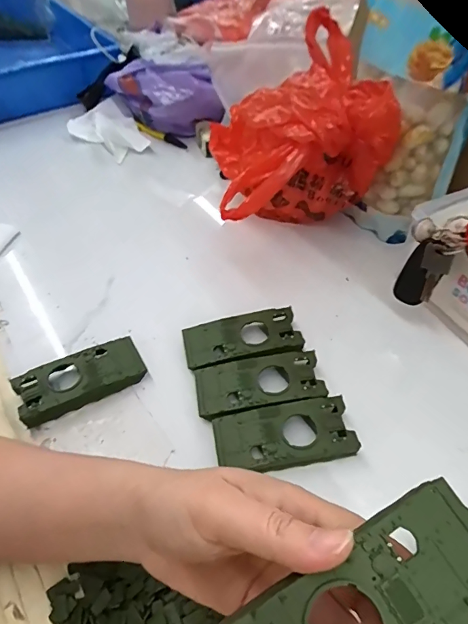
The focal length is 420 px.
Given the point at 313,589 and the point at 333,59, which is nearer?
the point at 313,589

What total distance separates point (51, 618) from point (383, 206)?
0.467 metres

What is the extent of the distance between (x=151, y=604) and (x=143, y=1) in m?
0.968

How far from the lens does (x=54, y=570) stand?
27.0cm

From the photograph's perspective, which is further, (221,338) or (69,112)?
(69,112)

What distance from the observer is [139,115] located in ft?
2.103

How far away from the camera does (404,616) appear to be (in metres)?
0.147

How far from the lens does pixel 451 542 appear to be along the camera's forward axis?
0.159 metres

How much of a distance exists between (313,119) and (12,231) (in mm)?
358

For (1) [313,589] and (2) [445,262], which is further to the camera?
(2) [445,262]

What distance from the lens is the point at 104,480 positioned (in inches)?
8.97

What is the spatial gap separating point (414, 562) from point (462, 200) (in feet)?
1.143

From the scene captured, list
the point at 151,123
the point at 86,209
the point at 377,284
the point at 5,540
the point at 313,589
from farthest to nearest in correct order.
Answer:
the point at 151,123 → the point at 86,209 → the point at 377,284 → the point at 5,540 → the point at 313,589

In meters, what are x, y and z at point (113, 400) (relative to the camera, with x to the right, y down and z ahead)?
(-0.103, 0.076, 0.358)

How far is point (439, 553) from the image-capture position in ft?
0.517

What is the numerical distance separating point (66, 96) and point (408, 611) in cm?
83.7

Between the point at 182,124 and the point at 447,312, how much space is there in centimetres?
46.0

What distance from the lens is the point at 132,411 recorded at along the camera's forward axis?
1.148 ft

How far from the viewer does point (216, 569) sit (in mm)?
204

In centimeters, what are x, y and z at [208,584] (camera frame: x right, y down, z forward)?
(-1.3, 13.4, 20.4)

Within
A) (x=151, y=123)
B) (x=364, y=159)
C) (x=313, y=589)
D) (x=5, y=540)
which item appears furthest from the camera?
(x=151, y=123)

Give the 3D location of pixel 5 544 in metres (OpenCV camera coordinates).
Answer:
(-0.129, 0.132, 0.233)

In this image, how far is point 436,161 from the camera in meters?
0.425
